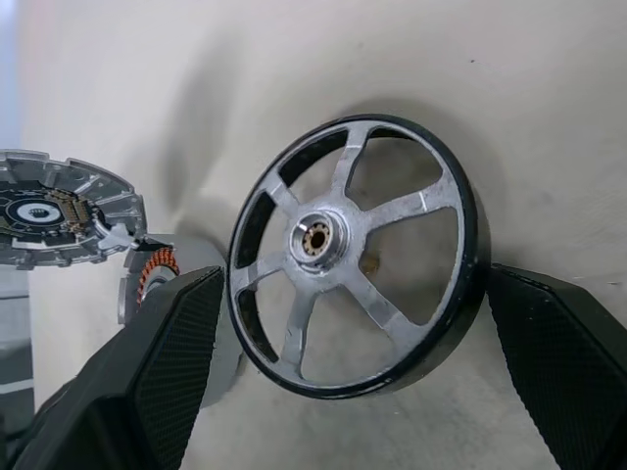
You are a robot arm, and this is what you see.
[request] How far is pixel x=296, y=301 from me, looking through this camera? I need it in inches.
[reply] 4.2
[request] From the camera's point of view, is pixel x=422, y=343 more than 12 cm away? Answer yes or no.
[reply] no
